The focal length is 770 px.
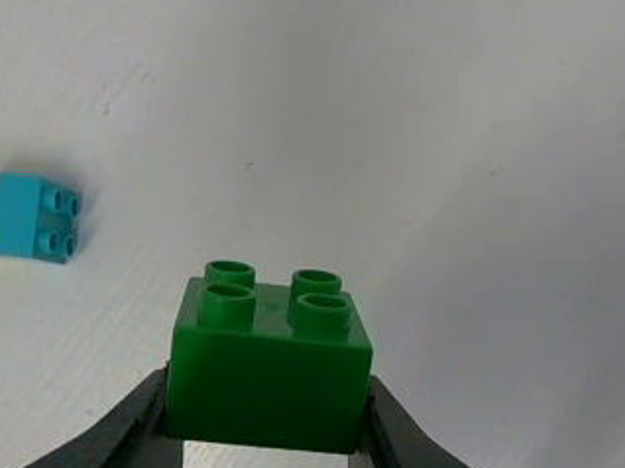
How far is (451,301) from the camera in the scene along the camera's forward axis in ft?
0.984

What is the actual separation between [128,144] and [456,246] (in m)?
0.140

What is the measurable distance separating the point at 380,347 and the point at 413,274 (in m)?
0.031

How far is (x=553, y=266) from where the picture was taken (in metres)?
0.298

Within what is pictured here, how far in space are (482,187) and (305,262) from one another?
0.075 meters

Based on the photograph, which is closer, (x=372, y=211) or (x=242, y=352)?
(x=242, y=352)

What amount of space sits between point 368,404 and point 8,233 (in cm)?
20.8

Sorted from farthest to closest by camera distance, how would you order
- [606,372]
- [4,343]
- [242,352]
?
[4,343] → [606,372] → [242,352]

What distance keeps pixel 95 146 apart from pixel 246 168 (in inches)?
2.55

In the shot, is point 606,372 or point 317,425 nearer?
point 317,425

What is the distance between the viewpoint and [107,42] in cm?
32.7

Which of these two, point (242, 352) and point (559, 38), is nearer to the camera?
point (242, 352)

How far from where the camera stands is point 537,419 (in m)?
0.291

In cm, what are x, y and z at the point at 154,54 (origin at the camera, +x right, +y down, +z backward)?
(-6.6, -7.4, -32.4)

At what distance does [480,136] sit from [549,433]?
0.118 metres

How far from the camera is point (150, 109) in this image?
1.055 feet

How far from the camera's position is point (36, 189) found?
29.0 cm

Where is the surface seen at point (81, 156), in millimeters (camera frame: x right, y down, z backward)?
(-96, -32, -322)

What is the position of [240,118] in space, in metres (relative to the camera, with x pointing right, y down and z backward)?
(-0.029, -0.046, -0.317)

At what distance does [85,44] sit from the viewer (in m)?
0.328

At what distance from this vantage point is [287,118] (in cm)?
31.5

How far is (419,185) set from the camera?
307mm

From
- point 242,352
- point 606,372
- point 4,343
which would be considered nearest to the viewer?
point 242,352
